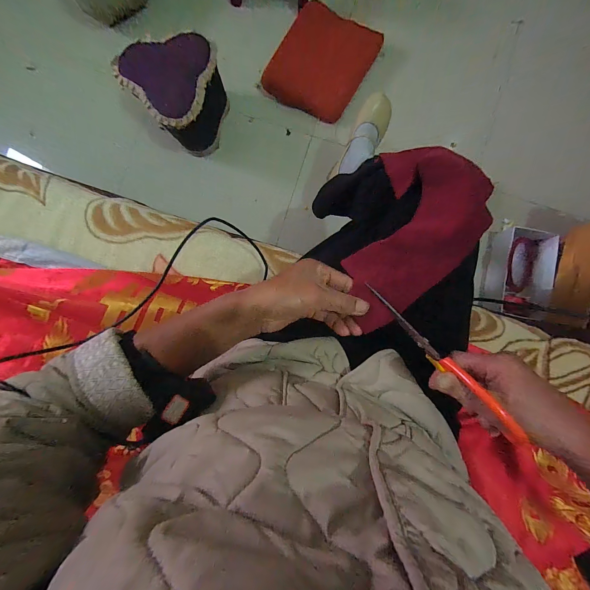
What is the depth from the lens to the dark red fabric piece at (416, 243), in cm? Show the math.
Edges: (437, 147), (372, 331)
Real span across the line of sight ≈ 23.5 cm
Apparent span = √((437 − 372)² + (331 − 147)²) = 195 px
Focal length ≈ 290 px
Depth = focal length × real span ÷ apparent span = 290 × 23.5 ÷ 195 = 34.9 cm
